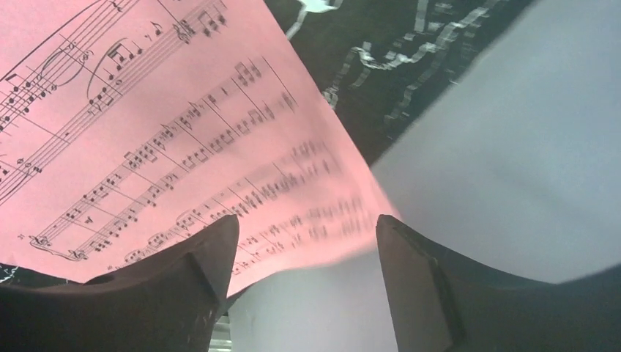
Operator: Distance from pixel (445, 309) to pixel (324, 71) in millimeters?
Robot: About 140 mm
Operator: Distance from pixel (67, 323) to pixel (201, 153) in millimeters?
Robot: About 144 mm
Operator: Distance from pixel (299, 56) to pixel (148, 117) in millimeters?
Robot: About 84 mm
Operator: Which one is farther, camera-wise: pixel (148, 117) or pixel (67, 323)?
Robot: Pixel (148, 117)
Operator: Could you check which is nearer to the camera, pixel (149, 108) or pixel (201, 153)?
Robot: Pixel (149, 108)
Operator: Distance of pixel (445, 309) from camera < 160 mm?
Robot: Yes
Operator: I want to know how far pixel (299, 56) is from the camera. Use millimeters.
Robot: About 167 mm
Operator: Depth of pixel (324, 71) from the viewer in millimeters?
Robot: About 177 mm
